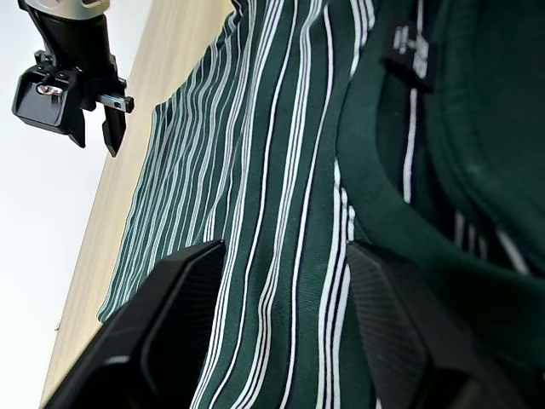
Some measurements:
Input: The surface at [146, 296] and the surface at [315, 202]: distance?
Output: 8.3 centimeters.
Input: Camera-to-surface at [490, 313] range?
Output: 6.4 centimeters.
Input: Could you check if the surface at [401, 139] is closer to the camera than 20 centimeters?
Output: Yes.
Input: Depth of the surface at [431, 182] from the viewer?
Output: 8.5 centimeters.
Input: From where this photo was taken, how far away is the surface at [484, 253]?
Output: 6.9 centimeters.
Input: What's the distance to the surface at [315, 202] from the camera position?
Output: 12.3 centimeters.
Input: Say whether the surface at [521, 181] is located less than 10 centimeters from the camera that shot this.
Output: Yes.
